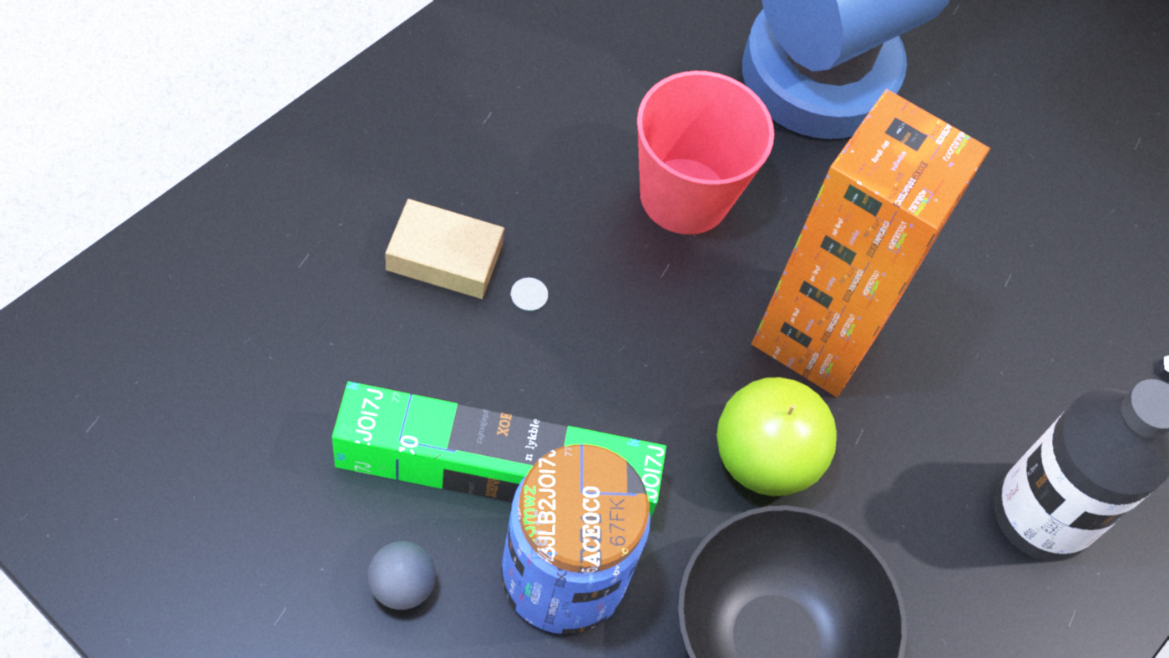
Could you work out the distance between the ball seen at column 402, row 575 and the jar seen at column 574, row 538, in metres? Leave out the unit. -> 0.123
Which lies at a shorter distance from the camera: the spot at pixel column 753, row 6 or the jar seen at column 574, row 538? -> jar seen at column 574, row 538
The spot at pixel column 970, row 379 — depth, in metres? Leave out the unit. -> 1.004
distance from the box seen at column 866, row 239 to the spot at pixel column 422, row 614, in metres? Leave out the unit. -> 0.341
